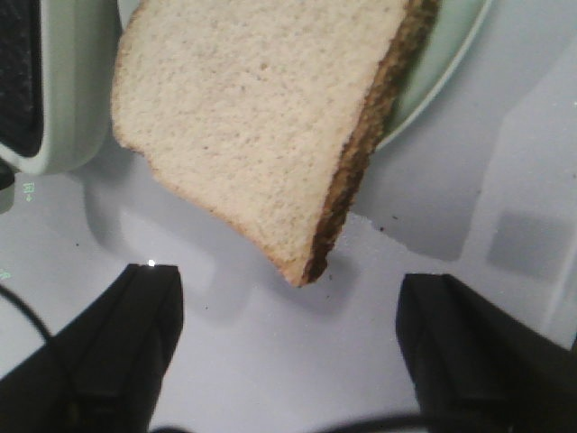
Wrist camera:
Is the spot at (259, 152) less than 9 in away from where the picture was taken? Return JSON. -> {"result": true}
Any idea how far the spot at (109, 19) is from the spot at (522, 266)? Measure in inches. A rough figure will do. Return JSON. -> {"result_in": 9}
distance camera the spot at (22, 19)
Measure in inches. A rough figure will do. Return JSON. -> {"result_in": 8}
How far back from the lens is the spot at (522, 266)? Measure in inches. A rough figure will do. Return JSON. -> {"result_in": 6}
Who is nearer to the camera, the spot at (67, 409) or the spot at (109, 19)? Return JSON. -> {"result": "spot at (67, 409)"}
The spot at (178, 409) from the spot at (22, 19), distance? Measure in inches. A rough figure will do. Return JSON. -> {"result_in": 10}
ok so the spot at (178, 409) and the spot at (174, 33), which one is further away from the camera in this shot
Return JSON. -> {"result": "spot at (178, 409)"}
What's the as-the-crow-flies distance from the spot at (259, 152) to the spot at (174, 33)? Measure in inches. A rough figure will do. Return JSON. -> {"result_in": 3}
